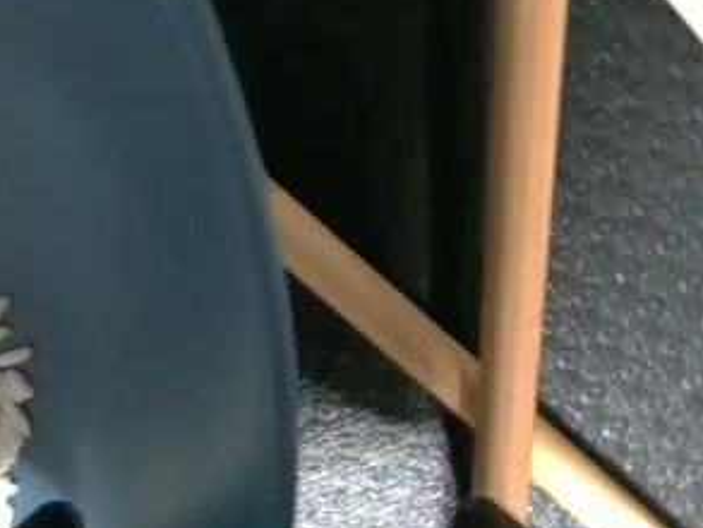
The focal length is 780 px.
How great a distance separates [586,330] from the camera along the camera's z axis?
0.107 metres

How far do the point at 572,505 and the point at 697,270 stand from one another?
0.120 feet

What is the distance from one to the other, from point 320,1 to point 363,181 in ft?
0.073

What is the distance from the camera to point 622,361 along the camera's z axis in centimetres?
10.9

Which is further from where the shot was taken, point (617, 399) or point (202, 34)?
point (617, 399)

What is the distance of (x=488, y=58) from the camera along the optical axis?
0.316 feet

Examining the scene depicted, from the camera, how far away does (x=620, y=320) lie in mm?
107

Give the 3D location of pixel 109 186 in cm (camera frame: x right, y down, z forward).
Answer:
(-2.9, -0.9, 9.0)

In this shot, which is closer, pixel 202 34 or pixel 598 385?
pixel 202 34

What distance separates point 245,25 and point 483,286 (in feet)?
0.145

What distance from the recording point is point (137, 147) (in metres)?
0.089

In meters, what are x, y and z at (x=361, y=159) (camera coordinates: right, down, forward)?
(0.001, -0.013, 0.098)

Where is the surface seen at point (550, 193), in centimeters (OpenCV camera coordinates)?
(2.4, -0.9, 10.0)

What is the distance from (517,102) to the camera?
96 millimetres

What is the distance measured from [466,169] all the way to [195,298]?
37mm

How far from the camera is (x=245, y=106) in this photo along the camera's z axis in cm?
9.4

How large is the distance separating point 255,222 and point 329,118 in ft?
0.054

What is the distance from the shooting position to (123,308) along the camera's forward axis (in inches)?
3.66

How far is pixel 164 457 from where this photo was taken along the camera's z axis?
9.5 centimetres
